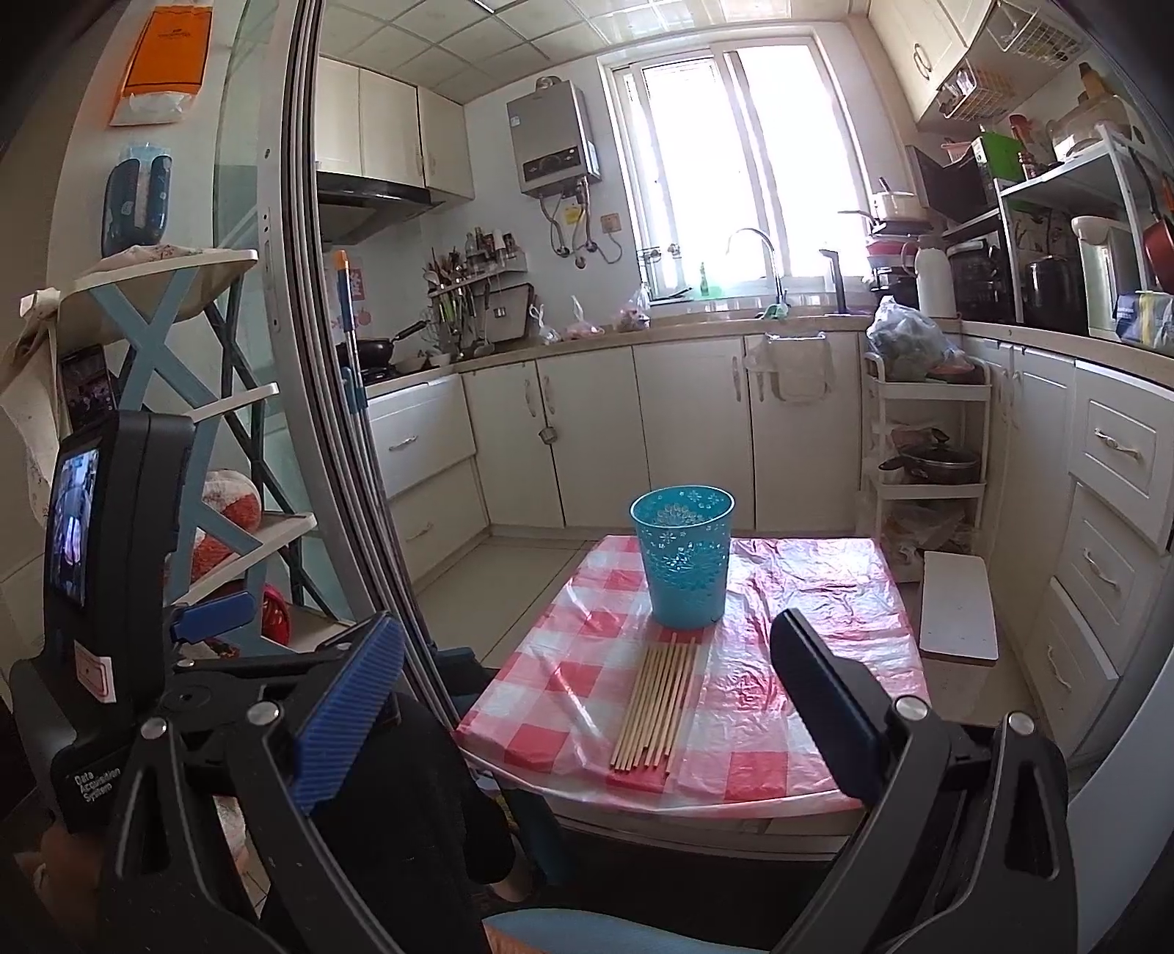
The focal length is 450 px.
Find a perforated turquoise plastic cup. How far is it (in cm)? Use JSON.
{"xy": [684, 553], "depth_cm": 51.3}
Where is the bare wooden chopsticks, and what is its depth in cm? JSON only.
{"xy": [656, 708], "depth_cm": 43.7}
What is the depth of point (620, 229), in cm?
178.6
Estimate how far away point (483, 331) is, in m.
2.041
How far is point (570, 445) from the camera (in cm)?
166.5
